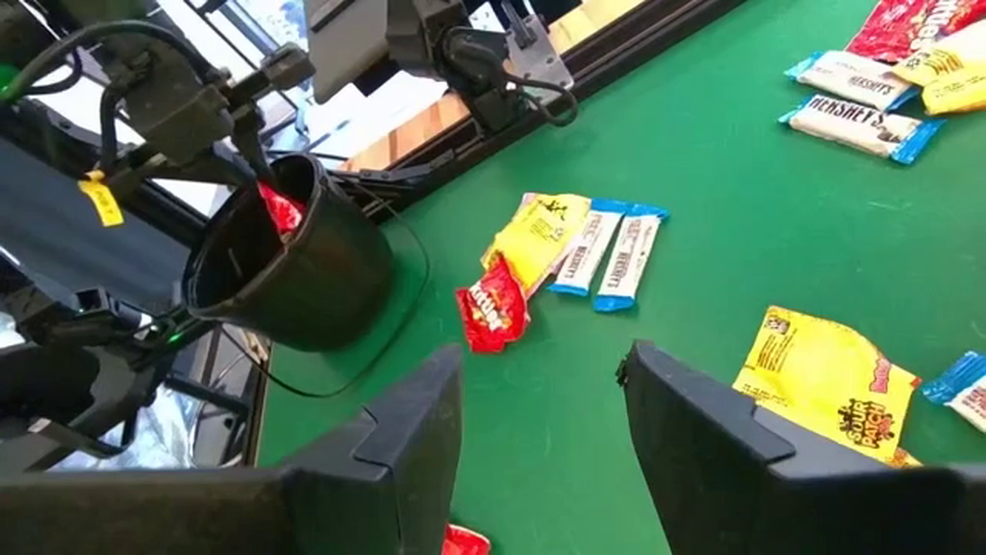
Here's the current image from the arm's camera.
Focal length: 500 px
the red candy packet seen at [490, 301] depth along approach from the fingertips (centimeters) = 29
fingertips to the yellow packet seen at [817, 375] (centimeters) = 23
L/R of the red candy packet seen at [490, 301] w.r.t. gripper = left
